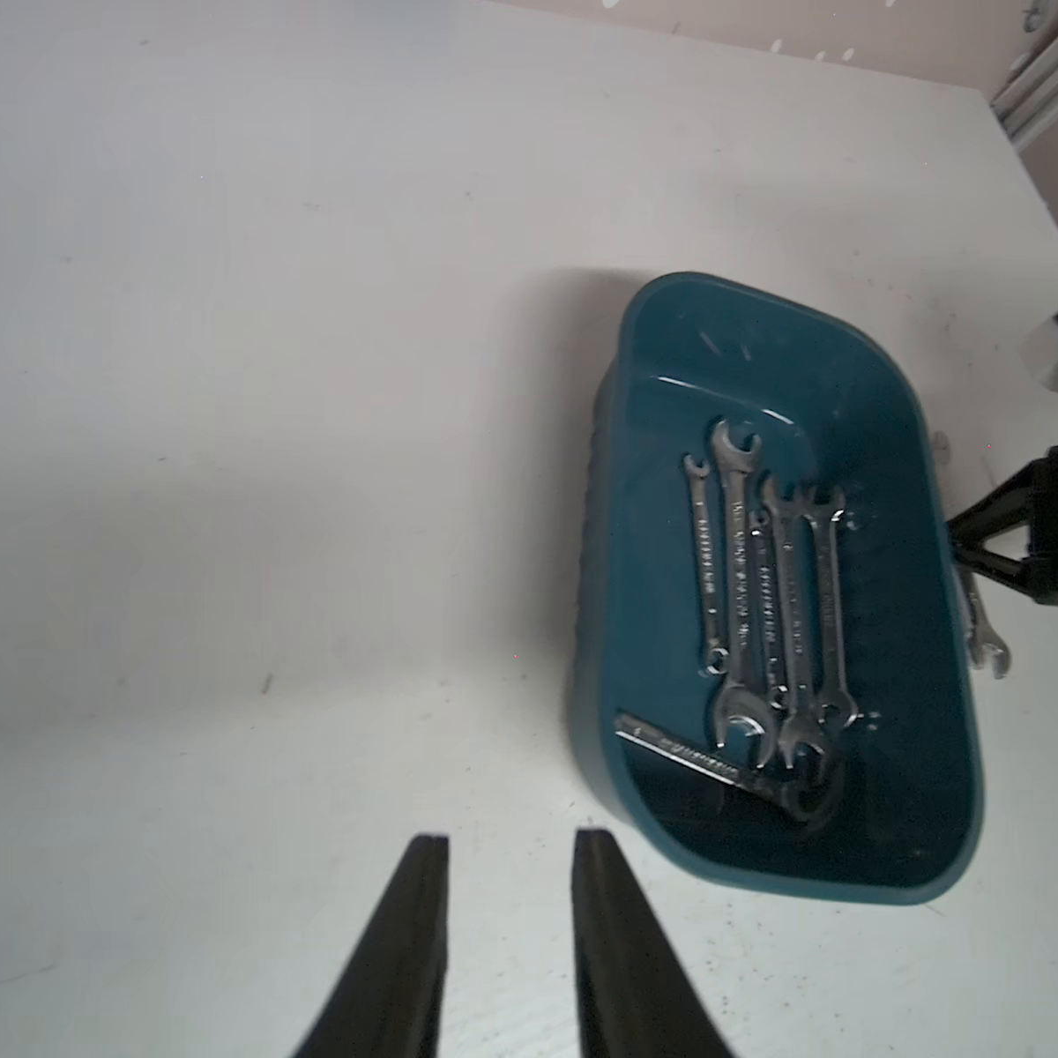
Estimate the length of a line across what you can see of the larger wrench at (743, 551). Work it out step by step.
True size ≈ 14.2 cm
Edge pixels: (743, 448), (743, 729)
Size in the image = 729 − 448 = 281 px
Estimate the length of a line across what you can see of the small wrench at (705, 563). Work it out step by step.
True size ≈ 10.6 cm
Edge pixels: (696, 459), (715, 674)
Size in the image = √((715 − 696)² + (674 − 459)²) = 216 px
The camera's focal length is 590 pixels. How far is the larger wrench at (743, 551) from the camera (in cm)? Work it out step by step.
Depth = focal length × true size ÷ size in the image = 590 × 14.2 ÷ 281 = 29.8 cm
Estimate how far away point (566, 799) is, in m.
0.251
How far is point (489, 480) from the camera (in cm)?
29.0
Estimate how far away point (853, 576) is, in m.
0.308
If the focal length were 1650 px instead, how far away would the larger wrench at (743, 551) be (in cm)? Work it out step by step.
Depth = focal length × true size ÷ size in the image = 1650 × 14.2 ÷ 281 = 83.4 cm
